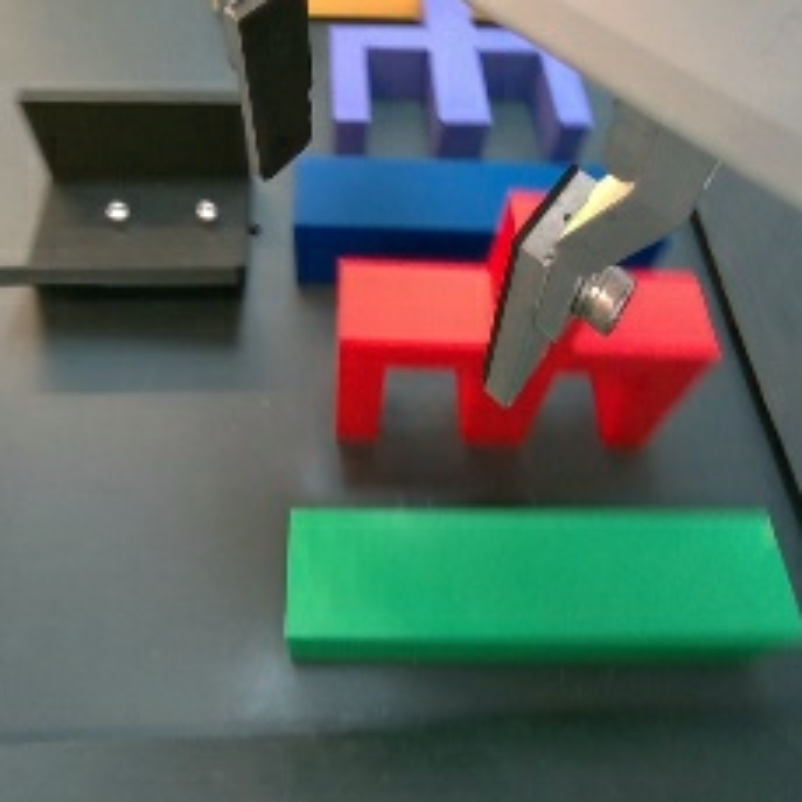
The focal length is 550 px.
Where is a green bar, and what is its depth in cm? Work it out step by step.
Position in the image: (362, 586)
Endpoints: (288, 584), (789, 584)
Size in the image = 789 − 288 = 501 px
Real size ≈ 19.8 cm
Distance = focal length × real size / size in the image = 550 × 19.8 / 501 = 21.7 cm
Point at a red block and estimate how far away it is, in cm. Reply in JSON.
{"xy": [429, 316], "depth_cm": 22.1}
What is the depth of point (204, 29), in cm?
39.4
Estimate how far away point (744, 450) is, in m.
0.279
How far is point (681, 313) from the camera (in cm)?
22.8
